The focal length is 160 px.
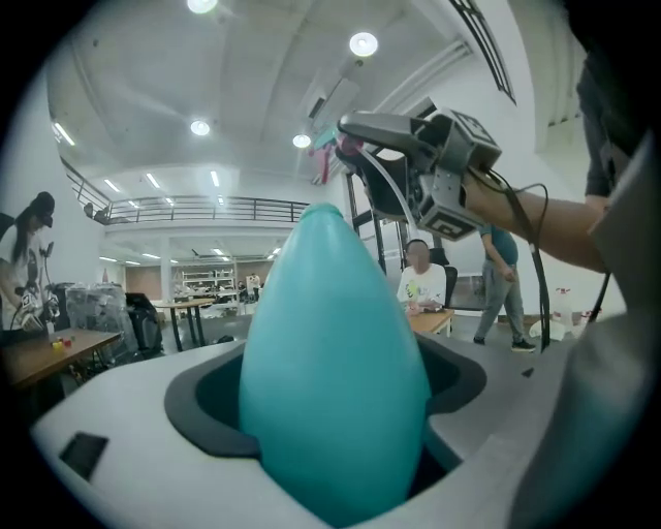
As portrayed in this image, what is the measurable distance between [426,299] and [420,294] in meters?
0.053

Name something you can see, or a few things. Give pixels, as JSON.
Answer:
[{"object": "teal bottle", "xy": [336, 383]}]

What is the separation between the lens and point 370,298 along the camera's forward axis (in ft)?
0.212

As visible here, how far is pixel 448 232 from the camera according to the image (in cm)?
13.5

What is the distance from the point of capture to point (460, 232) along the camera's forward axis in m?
0.128

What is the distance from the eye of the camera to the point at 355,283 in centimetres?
6.8

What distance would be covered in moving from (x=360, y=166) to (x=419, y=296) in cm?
121.8

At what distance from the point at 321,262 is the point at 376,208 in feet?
0.542

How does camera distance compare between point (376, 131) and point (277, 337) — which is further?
point (376, 131)

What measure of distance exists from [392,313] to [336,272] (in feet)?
0.103

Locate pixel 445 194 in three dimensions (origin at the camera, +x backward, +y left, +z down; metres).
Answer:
(-0.104, -0.091, -0.054)

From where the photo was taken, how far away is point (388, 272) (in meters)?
3.673

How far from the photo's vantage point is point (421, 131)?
12.0 cm

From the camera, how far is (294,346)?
5.5 centimetres

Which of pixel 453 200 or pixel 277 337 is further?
pixel 453 200

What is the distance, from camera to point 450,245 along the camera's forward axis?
250.7 centimetres

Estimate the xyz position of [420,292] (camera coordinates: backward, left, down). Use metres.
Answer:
(-1.139, -0.707, 0.247)
